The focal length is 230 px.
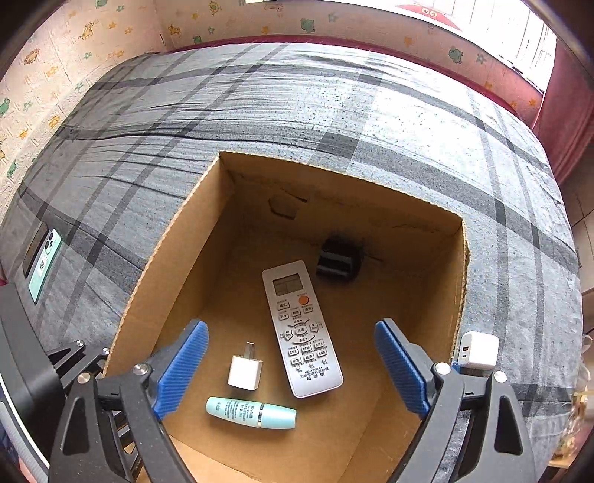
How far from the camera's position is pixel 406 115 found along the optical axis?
0.359m

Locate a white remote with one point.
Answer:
(300, 327)

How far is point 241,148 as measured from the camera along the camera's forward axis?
1.109 ft

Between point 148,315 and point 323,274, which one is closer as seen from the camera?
point 148,315

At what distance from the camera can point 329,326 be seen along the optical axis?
225mm

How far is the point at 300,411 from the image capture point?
0.192 metres

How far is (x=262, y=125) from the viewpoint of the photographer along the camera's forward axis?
1.185 feet

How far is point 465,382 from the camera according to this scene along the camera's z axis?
0.057 meters

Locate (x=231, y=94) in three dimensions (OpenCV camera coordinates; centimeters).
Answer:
(-14.4, -38.2, 42.2)

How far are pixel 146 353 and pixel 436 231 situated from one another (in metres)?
0.260

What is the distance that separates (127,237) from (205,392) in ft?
0.833

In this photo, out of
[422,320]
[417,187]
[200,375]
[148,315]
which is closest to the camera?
[148,315]

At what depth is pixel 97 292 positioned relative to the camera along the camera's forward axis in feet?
0.819

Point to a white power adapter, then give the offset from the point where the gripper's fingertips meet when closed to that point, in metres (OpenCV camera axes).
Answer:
[479, 350], offset (0.212, 0.069, 0.052)

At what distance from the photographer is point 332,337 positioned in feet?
0.724

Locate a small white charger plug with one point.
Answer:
[245, 368]

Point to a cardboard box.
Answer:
(173, 237)

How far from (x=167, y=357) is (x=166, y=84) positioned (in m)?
0.819

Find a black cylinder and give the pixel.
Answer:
[339,261]

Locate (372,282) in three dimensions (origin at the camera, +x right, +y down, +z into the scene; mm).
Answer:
(87, 27, 238)

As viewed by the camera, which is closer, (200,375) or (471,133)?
(200,375)

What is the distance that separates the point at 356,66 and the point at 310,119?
1.010ft

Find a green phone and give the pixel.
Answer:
[45, 264]
